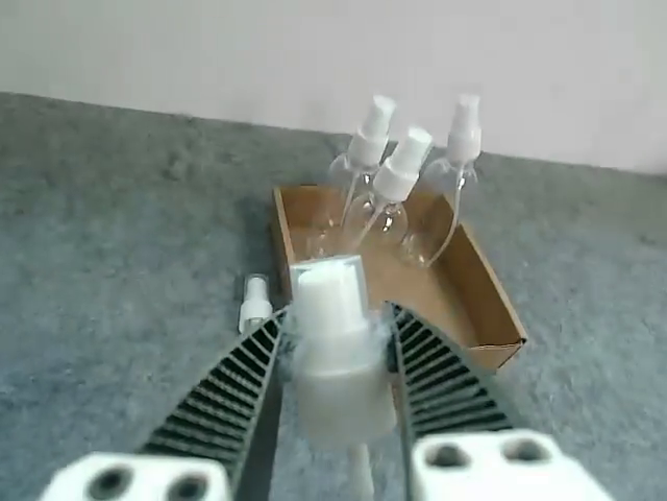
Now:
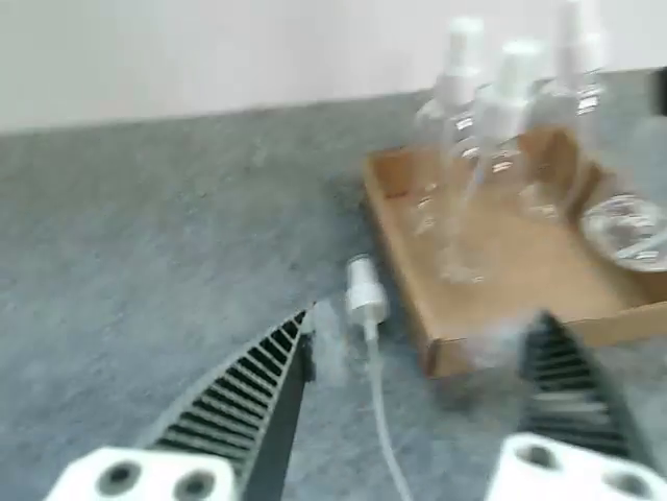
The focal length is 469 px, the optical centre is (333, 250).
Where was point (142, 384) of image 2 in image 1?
[28, 366]
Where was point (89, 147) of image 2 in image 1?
[0, 119]
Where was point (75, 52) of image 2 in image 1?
[6, 24]
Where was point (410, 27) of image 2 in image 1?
[335, 78]
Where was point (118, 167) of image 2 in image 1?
[29, 145]
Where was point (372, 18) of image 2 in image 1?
[304, 62]
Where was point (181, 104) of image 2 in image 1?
[106, 96]
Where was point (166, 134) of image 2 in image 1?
[85, 121]
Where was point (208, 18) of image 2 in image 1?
[151, 24]
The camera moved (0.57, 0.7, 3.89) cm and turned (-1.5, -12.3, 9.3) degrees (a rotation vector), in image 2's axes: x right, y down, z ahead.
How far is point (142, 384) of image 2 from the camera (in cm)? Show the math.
Match in image 1: (28, 366)
Lens distortion: small
Corrected for the turn = (28, 366) rotated by (1.5, 12.3, -9.3) degrees = (175, 377)
Disparity in x = 175 - 142 = 33 px
Pixels from centre = 175 - 333 = -158 px
Depth = (focal length * move right - pixels from centre * move ahead) / disparity = (469 * 0.57 - (-158) * 3.89) / 33 = (267.33 - (-614.62)) / 33 = 881.95 / 33 = 26.7 cm
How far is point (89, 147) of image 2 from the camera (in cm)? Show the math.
Match in image 1: (0, 119)
Lens distortion: small
Corrected for the turn = (0, 119) rotated by (1.5, 12.3, -9.3) degrees = (116, 164)
Disparity in x = 116 - 89 = 27 px
Pixels from centre = 116 - 333 = -217 px
Depth = (focal length * move right - pixels from centre * move ahead) / disparity = (469 * 0.57 - (-217) * 3.89) / 27 = (267.33 - (-844.13)) / 27 = 1111.46 / 27 = 41.2 cm
